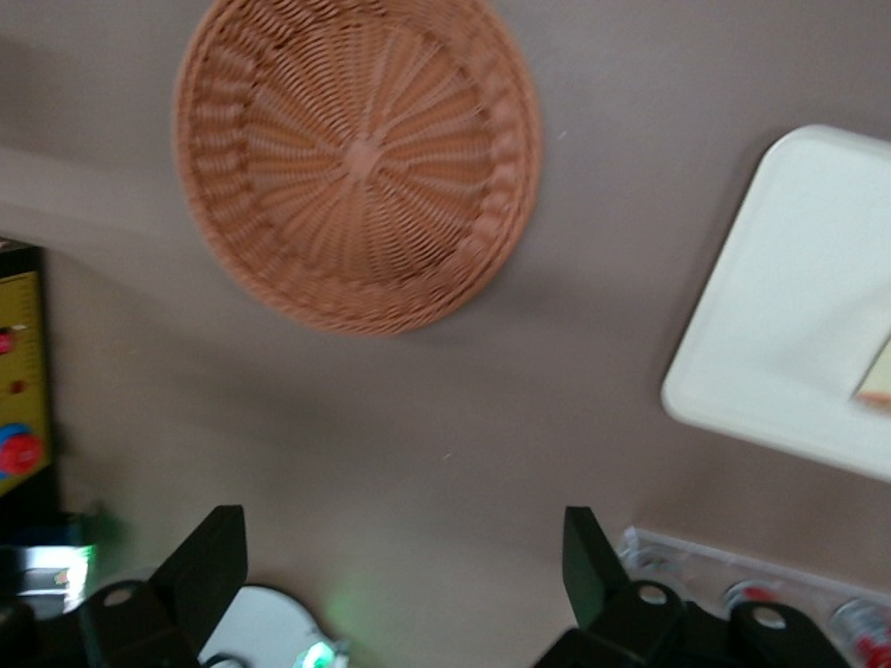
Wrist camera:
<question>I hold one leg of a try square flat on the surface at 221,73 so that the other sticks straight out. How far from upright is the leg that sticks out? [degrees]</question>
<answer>57°.</answer>
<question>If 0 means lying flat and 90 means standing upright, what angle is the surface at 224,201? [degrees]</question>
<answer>57°.</answer>
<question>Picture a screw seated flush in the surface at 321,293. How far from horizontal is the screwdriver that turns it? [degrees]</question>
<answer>33°.</answer>
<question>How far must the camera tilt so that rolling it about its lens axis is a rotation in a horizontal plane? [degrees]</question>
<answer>20°.</answer>
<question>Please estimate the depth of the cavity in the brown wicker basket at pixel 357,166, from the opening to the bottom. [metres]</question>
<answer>0.05 m.</answer>
